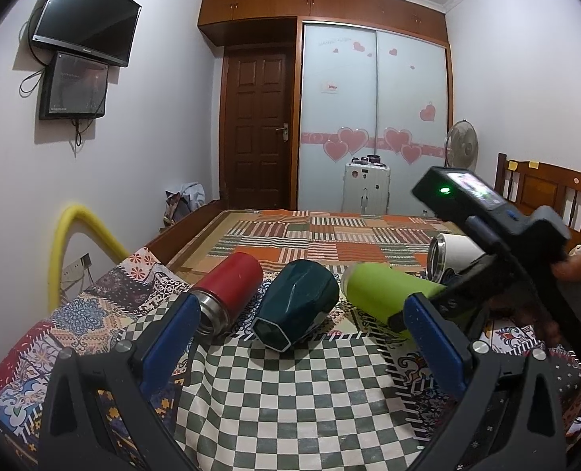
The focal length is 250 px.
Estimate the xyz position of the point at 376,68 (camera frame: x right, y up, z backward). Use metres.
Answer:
(0.778, 1.531, -1.746)

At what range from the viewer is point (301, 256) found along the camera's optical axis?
87.3 cm

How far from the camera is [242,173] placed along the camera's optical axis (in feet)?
9.169

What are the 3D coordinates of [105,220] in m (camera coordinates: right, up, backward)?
(-1.028, 0.069, -1.066)

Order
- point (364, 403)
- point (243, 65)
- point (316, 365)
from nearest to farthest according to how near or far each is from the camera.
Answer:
1. point (364, 403)
2. point (316, 365)
3. point (243, 65)

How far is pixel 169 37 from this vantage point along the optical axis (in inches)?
49.96

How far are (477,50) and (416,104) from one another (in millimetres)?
872

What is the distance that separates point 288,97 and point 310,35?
836 mm

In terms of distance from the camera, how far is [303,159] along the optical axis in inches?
83.40

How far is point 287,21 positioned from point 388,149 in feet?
5.283

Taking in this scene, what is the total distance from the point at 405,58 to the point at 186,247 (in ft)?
7.877

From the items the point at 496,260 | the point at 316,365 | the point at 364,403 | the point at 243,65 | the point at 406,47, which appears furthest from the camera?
the point at 243,65

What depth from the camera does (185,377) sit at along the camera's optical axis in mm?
166

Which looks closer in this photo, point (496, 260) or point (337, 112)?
point (496, 260)

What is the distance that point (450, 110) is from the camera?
1.782 metres

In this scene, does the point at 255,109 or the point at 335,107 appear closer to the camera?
the point at 335,107

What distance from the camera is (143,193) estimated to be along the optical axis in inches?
57.01

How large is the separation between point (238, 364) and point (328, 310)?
0.353 ft

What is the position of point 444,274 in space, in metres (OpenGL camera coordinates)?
(0.203, -0.054, -0.274)

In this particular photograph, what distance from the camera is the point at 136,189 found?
1.364 metres

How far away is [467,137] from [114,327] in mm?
2209

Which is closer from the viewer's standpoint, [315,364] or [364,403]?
[364,403]

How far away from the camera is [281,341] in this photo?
21.2 centimetres
